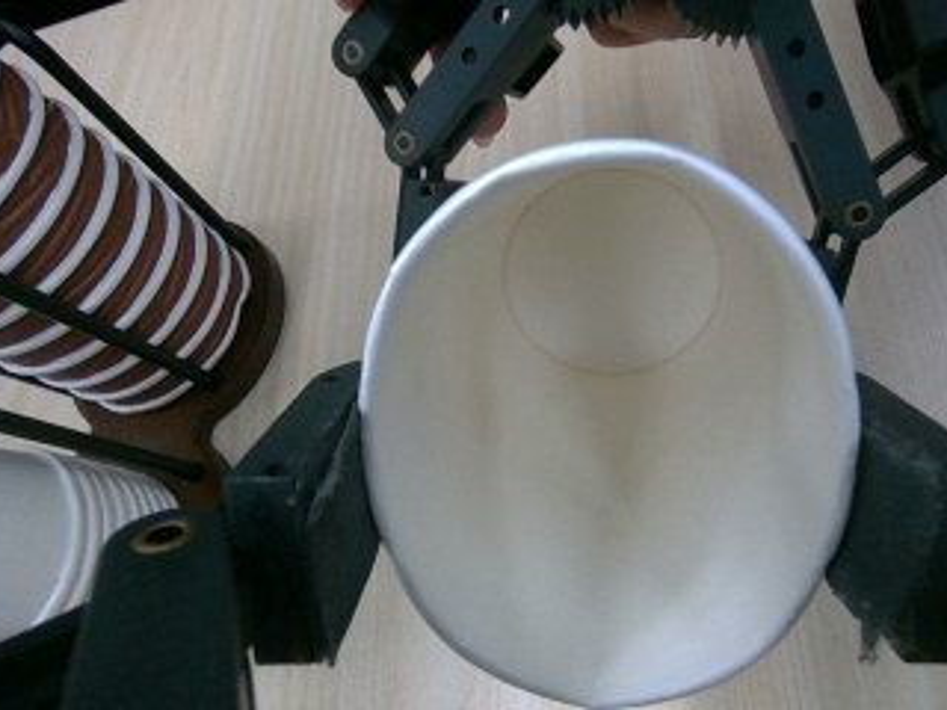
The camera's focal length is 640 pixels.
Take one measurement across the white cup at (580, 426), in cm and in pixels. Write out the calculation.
Real span ≈ 5.9 cm
Endpoints: (364, 450), (852, 396)
Span in pixels = √((852 − 364)² + (450 − 396)²) = 491 px
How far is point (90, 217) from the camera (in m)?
0.203
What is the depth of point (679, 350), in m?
0.127
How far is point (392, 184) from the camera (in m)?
0.293
